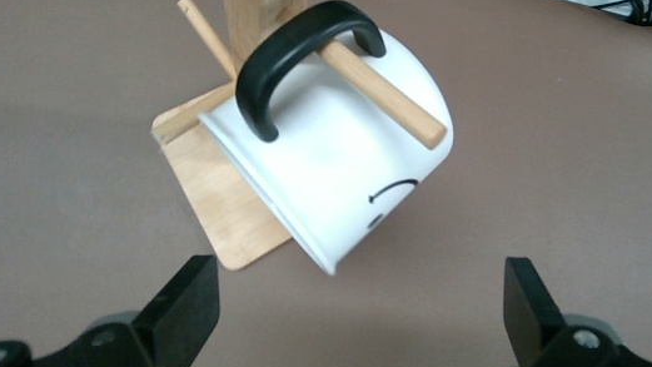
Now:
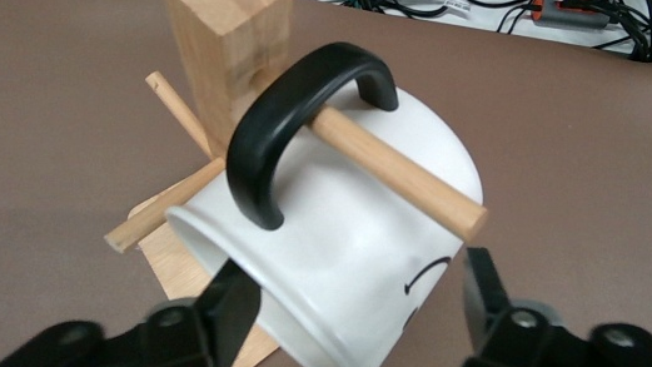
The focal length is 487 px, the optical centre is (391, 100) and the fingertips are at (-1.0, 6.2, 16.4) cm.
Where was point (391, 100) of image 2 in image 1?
[378, 49]
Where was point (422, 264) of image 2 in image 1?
[388, 181]
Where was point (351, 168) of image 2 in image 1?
[350, 90]
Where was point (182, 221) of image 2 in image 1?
[206, 126]
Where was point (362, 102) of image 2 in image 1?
[357, 45]
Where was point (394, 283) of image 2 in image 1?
[360, 193]
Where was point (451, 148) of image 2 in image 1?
[429, 81]
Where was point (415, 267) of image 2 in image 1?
[381, 183]
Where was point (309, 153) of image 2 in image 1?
[319, 76]
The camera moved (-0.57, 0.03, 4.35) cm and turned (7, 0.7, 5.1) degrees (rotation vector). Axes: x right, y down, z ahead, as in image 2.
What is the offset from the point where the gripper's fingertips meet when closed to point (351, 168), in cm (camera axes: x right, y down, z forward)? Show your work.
Same point in image 1: (350, 90)
Lens distortion: small
Corrected for the turn = (350, 90) rotated by (-7, -0.7, -5.1) degrees = (346, 154)
Disparity in y = 154 − 168 = -14 px
Pixels from centre = 154 − 100 = 54 px
Depth = (focal length × move down − pixels from centre × move ahead) ÷ disparity = (487 × 0.03 − 54 × 4.35) ÷ (-14) = (14.61 − 234.9) ÷ (-14) = -220.29 ÷ (-14) = 15.7 cm
Right of the camera = (x − centre x) × depth ÷ focal length = (351 − 391) × 15.7 ÷ 487 = -1.3 cm
Down from the camera = (y − centre y) × depth ÷ focal length = (168 − 100) × 15.7 ÷ 487 = 2.2 cm
Offset = (right, down, depth) − fingertips = (-1.3, 2.2, 15.7) − (-1.0, 6.2, 16.4) = (-0.3, -4.0, -0.7) cm
Would the fingertips close on that exact spot? no
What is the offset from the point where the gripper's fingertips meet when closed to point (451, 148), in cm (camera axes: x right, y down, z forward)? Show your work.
Same point in image 1: (429, 81)
Lens distortion: small
Corrected for the turn = (429, 81) rotated by (-7, -0.7, -5.1) degrees = (424, 137)
Disparity in x = 424 − 451 = -27 px
Pixels from centre = 424 − 391 = 33 px
Depth = (focal length × move right − pixels from centre × move ahead) ÷ disparity = (487 × (-0.57) − 33 × 4.35) ÷ (-27) = (-277.59 − 143.55) ÷ (-27) = -421.14 ÷ (-27) = 15.6 cm
Right of the camera = (x − centre x) × depth ÷ focal length = (451 − 391) × 15.6 ÷ 487 = 1.9 cm
Down from the camera = (y − centre y) × depth ÷ focal length = (148 − 100) × 15.6 ÷ 487 = 1.5 cm
Offset = (right, down, depth) − fingertips = (1.9, 1.5, 15.6) − (-1.0, 6.2, 16.4) = (2.9, -4.7, -0.8) cm
Would the fingertips close on that exact spot? no
